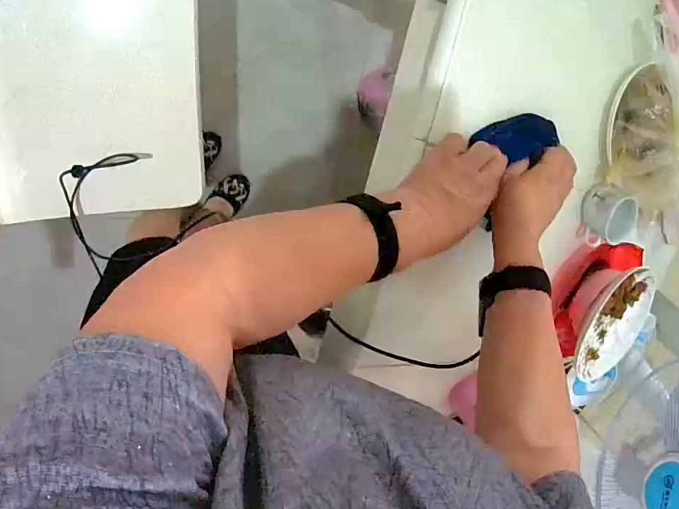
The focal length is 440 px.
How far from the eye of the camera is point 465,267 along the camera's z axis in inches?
21.98

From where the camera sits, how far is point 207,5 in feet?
2.911

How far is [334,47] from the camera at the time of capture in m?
1.076

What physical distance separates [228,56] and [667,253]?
41.38 inches

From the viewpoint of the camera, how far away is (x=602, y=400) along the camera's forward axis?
28.79 inches

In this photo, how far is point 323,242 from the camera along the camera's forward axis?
303 mm

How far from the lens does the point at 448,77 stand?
16.42 inches

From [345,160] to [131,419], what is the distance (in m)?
1.100

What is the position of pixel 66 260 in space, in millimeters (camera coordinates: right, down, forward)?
(-810, -5, 1130)

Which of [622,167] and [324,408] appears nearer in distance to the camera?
[324,408]

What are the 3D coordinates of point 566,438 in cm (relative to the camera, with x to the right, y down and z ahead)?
(19.5, 14.8, 31.1)

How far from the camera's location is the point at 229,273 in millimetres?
243

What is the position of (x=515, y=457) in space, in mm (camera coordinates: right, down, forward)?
(143, 157, 302)

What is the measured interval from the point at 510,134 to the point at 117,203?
0.573 metres

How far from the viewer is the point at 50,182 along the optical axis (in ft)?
1.986

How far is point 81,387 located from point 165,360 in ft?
0.132

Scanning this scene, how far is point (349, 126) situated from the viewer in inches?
46.40

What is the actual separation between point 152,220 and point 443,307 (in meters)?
0.661

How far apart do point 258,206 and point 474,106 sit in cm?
79.5
